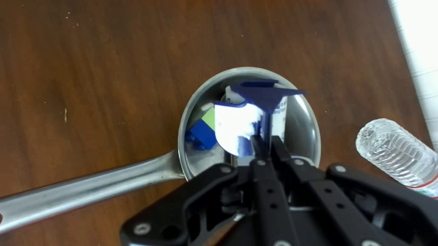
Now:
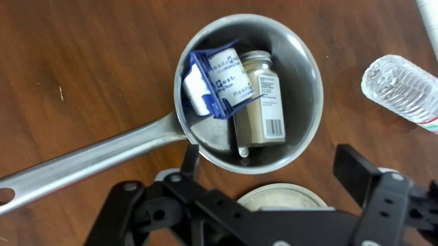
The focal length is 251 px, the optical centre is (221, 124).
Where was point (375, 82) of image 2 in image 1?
[369, 143]
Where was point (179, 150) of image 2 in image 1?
[172, 186]
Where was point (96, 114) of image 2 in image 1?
[96, 139]
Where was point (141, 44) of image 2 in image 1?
[152, 78]
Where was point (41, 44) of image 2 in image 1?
[56, 66]
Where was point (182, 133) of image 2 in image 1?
[181, 172]
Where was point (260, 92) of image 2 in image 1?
hidden
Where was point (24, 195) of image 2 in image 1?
[11, 221]
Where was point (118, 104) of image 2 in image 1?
[119, 133]
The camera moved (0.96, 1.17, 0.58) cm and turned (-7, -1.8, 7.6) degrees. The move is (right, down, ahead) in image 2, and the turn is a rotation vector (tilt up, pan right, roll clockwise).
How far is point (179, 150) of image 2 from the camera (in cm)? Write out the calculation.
Same point in image 1: (172, 186)
Lens distortion: small
Without the rotation = (172, 186) rotated by (7, 1.8, -7.6) degrees = (188, 159)
Parallax in x = 188 − 179 = 9 px, too small to triangulate
Estimated depth ≈ 29.7 cm
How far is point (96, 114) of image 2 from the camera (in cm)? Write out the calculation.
Same point in image 1: (96, 139)
Lens distortion: small
Without the rotation = (96, 139) rotated by (7, 1.8, -7.6) degrees = (107, 124)
Parallax in x = 107 − 96 = 11 px
Pixels from centre = 107 − 221 = -114 px
Depth = (focal length × move right − pixels from centre × move ahead) ÷ parallax = (251 × 0.96 − (-114) × 0.58) ÷ 11 = (240.96 − (-66.12)) ÷ 11 = 307.08 ÷ 11 = 27.9 cm
